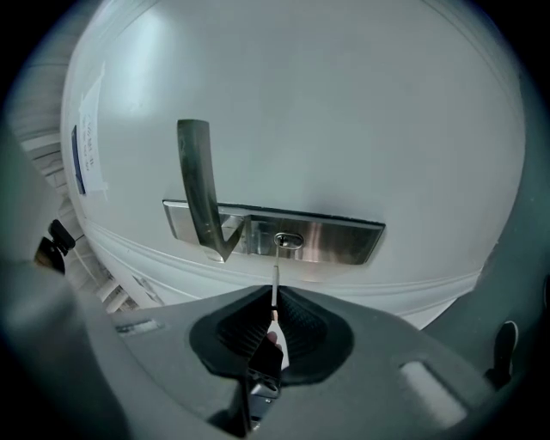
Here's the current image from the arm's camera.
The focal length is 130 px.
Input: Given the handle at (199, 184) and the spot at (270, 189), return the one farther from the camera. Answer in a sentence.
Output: That's the spot at (270, 189).
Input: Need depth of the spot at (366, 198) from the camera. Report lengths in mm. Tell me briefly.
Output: Approximately 124 mm.
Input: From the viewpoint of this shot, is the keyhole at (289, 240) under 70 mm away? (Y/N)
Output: N
